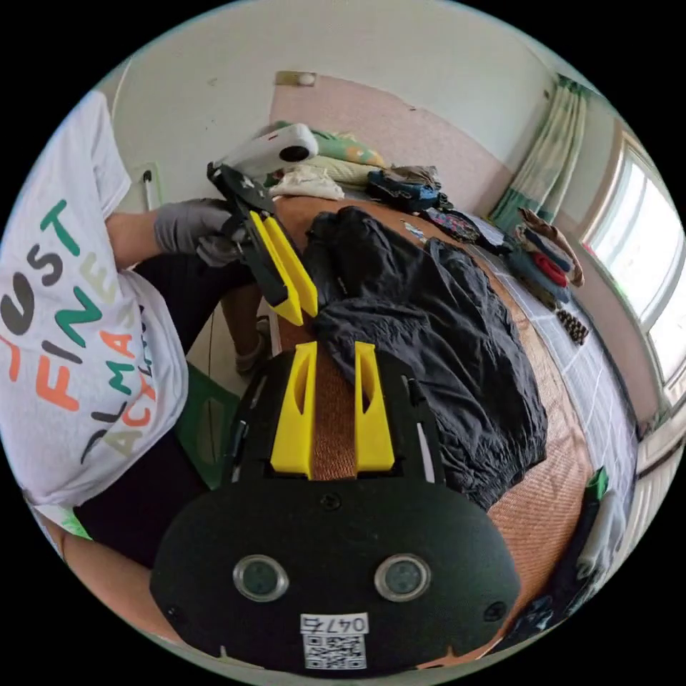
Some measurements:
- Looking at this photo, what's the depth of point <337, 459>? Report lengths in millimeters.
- 224 mm
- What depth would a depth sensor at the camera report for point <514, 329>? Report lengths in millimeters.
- 428 mm
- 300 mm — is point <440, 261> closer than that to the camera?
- No
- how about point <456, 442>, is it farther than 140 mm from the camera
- Yes
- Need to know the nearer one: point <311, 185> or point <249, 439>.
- Point <249, 439>
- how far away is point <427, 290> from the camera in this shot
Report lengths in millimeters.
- 364 mm
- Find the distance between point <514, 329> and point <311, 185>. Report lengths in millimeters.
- 886 mm
